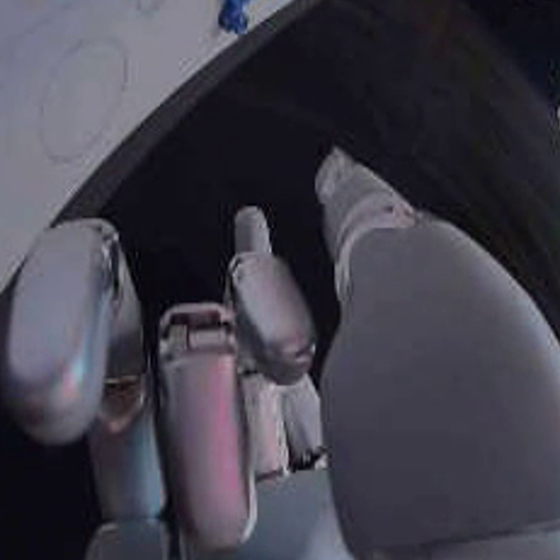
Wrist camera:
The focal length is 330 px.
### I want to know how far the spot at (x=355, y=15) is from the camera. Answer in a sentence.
Looking through the camera, the spot at (x=355, y=15) is about 105.6 cm away.

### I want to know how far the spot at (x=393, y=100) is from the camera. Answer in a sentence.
Looking through the camera, the spot at (x=393, y=100) is about 96.5 cm away.

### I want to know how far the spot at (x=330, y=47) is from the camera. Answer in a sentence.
Looking through the camera, the spot at (x=330, y=47) is about 91.8 cm away.

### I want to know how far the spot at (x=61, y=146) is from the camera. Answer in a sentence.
Looking through the camera, the spot at (x=61, y=146) is about 17.0 cm away.

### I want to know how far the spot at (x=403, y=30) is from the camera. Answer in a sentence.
Looking through the camera, the spot at (x=403, y=30) is about 118.9 cm away.

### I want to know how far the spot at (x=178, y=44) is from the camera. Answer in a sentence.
Looking through the camera, the spot at (x=178, y=44) is about 22.1 cm away.

